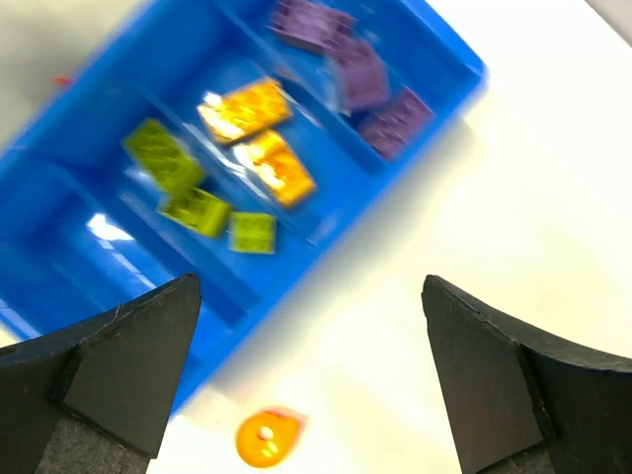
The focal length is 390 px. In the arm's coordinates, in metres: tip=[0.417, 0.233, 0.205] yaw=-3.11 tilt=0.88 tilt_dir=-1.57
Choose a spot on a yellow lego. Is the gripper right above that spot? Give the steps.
Yellow lego: at (258, 106)
Where the gripper would land: (311, 263)
Error right in the picture ≈ -0.044 m
Error up in the picture ≈ 0.123 m
Picture right, in the arm's axes = (cos(yaw), sin(yaw)) = (cos(-3.11), sin(-3.11)) = (-1.000, -0.032)
Picture up, in the arm's axes = (-sin(yaw), cos(yaw)) = (0.032, -1.000)
Move = error right × picture right + error up × picture up = -0.044 × (-1.000, -0.032) + 0.123 × (0.032, -1.000) = (0.048, -0.122) m
New position = tip + move = (0.417, 0.233) + (0.048, -0.122) = (0.465, 0.111) m
Distance to move = √(0.048² + (-0.122)²) = 0.131 m
Lined up (within 0.02 m)? 0.131 ≥ 0.02, so no
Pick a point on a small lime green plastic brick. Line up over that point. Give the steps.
Small lime green plastic brick: at (253, 229)
Where the gripper would land: (311, 263)
Error right in the picture ≈ -0.047 m
Error up in the picture ≈ 0.024 m
Picture right, in the arm's axes = (cos(yaw), sin(yaw)) = (cos(-3.11), sin(-3.11)) = (-1.000, -0.032)
Picture up, in the arm's axes = (-sin(yaw), cos(yaw)) = (0.032, -1.000)
Move = error right × picture right + error up × picture up = -0.047 × (-1.000, -0.032) + 0.024 × (0.032, -1.000) = (0.048, -0.022) m
New position = tip + move = (0.417, 0.233) + (0.048, -0.022) = (0.465, 0.211) m
Distance to move = √(0.048² + (-0.022)²) = 0.053 m
Lined up before the move (within 0.02 m)? 0.053 ≥ 0.02, so no
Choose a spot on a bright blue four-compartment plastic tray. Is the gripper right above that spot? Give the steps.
Bright blue four-compartment plastic tray: at (86, 242)
Where the gripper would land: (311, 263)
Error right in the picture ≈ -0.194 m
Error up in the picture ≈ 0.013 m
Picture right, in the arm's axes = (cos(yaw), sin(yaw)) = (cos(-3.11), sin(-3.11)) = (-1.000, -0.032)
Picture up, in the arm's axes = (-sin(yaw), cos(yaw)) = (0.032, -1.000)
Move = error right × picture right + error up × picture up = -0.194 × (-1.000, -0.032) + 0.013 × (0.032, -1.000) = (0.194, -0.007) m
New position = tip + move = (0.417, 0.233) + (0.194, -0.007) = (0.611, 0.226) m
Distance to move = √(0.194² + (-0.007)²) = 0.194 m
Lined up (within 0.02 m)? 0.194 ≥ 0.02, so no
